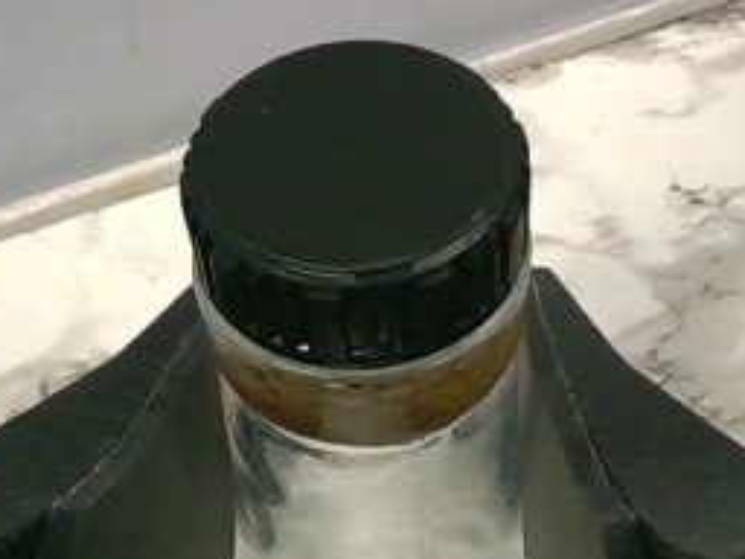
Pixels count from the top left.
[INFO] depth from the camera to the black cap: 9cm.
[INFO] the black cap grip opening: 3cm.
